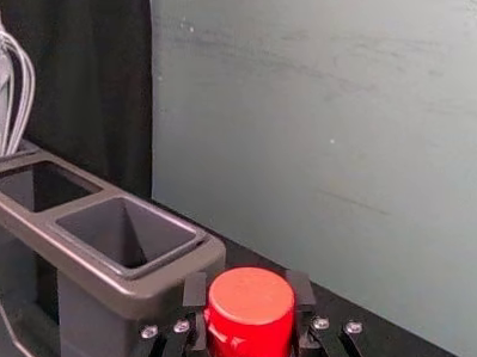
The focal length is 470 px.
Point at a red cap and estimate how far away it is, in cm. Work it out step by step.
Location: (251, 319)
Edges: (206, 322), (294, 322)
Span in pixels = 294 - 206 = 88 px
Actual span ~ 2.6 cm
Distance from the camera = focal length * actual span / span in pixels = 470 * 2.6 / 88 = 13.9 cm
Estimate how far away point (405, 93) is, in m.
0.659
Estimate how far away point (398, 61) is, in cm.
65.7
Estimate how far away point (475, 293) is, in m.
0.645
